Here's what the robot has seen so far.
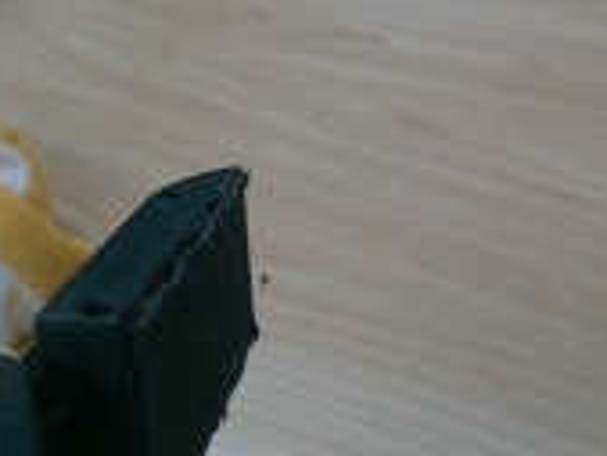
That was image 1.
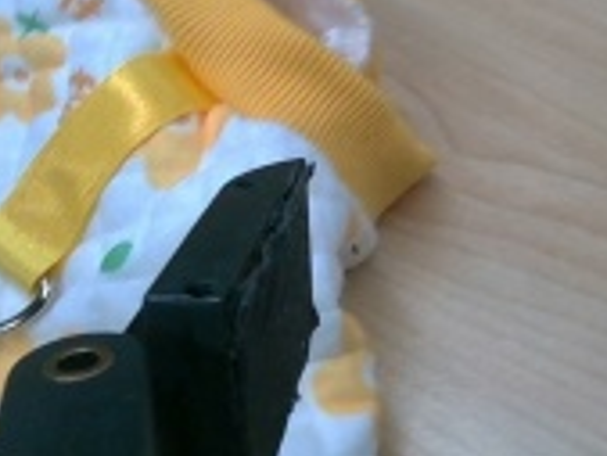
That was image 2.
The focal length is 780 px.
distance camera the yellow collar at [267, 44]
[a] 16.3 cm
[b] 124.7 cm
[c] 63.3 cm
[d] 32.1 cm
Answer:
a
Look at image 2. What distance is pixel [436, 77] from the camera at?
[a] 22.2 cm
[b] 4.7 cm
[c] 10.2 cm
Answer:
a
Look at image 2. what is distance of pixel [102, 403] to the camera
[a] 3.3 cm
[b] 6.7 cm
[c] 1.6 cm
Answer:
b
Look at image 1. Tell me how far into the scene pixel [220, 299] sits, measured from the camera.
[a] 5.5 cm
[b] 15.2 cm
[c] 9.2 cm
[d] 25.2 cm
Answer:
c
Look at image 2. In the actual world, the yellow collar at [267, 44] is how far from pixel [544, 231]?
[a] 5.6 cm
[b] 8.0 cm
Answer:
b
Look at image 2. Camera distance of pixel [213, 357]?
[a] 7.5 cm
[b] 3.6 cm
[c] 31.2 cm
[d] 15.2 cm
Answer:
a
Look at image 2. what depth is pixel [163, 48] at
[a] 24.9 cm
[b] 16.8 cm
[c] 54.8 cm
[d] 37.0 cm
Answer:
b
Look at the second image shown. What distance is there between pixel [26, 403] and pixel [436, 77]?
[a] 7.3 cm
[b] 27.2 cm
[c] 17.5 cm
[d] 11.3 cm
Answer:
c
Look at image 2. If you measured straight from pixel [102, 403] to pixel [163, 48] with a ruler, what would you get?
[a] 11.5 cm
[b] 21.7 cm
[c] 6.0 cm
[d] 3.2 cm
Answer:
a
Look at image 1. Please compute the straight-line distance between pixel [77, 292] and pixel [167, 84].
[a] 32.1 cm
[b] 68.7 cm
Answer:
a
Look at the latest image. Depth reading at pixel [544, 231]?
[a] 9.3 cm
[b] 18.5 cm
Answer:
b
